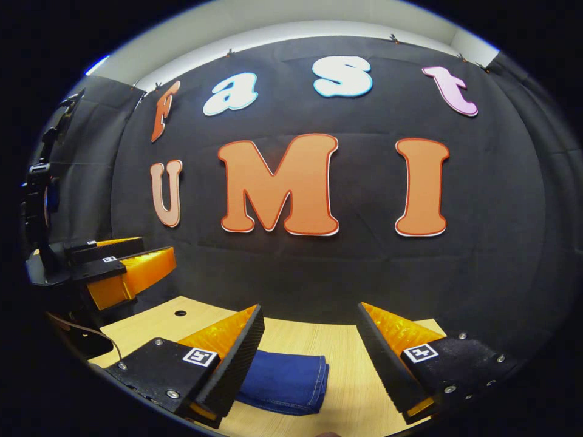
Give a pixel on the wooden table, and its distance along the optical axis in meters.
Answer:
(339,345), 0.434 meters

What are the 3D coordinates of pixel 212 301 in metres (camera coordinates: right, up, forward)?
(-0.330, -0.385, 0.688)

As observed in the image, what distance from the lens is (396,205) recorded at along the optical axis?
17.27 inches

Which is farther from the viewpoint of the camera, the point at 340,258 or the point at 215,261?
the point at 215,261

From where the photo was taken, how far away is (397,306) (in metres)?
0.484

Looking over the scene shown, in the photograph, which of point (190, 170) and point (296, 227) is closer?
point (296, 227)

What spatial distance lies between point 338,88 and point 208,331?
0.635 meters

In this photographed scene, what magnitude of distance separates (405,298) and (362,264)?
0.205 metres

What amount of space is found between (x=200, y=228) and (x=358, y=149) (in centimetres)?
57.2

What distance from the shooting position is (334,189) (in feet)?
1.568

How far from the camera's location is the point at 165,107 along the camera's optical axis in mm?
606

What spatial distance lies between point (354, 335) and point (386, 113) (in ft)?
2.428

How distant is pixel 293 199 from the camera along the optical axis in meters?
0.513

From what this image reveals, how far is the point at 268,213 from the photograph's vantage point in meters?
0.541

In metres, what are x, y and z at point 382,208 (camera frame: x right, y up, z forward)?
(0.229, 0.030, 0.451)

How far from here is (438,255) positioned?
1.388 ft

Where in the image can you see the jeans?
(285, 382)

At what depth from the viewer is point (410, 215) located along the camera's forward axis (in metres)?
0.430

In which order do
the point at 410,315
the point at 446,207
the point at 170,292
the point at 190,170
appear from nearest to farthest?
the point at 446,207 < the point at 410,315 < the point at 190,170 < the point at 170,292
